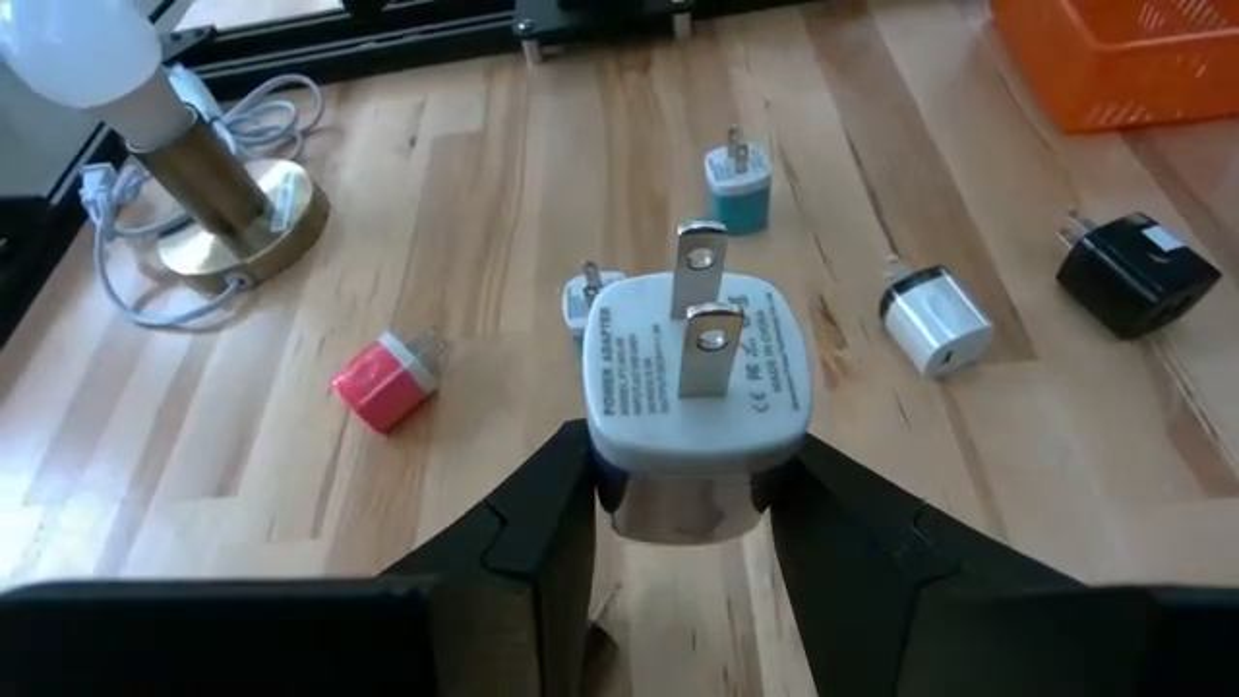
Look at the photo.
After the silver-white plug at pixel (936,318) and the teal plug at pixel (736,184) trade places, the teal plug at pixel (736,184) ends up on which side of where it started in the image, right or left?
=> Right
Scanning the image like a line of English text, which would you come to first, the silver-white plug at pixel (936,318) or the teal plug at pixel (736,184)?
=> The teal plug
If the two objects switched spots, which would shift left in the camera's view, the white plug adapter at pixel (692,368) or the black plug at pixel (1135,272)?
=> The black plug
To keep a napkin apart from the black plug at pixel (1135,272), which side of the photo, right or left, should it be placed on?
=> Left
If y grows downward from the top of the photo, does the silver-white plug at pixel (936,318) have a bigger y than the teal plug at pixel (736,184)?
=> Yes
